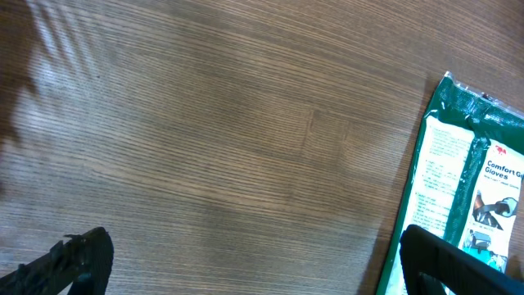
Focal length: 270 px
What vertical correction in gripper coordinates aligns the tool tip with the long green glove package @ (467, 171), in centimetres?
down 6.5 centimetres
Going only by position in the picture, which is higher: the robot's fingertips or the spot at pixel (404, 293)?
the robot's fingertips
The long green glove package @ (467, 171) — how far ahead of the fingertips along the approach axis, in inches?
6.1 inches
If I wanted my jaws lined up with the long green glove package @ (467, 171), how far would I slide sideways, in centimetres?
right 20.6 centimetres
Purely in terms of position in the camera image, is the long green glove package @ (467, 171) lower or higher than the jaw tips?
higher
